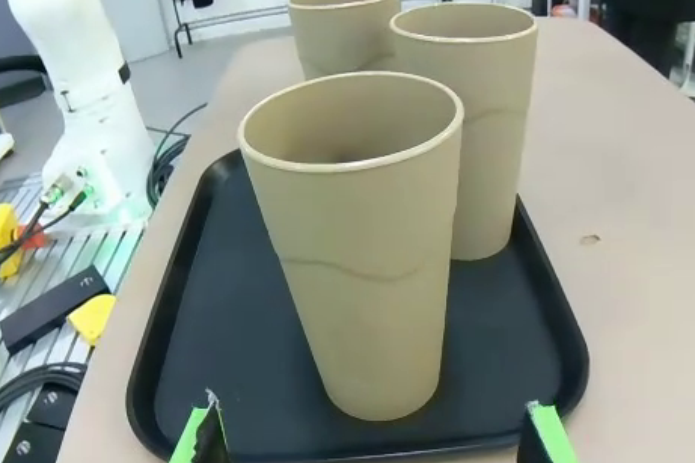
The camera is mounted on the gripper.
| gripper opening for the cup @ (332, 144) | 71 mm |
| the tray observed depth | 339 mm |
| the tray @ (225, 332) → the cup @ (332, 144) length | 154 mm |
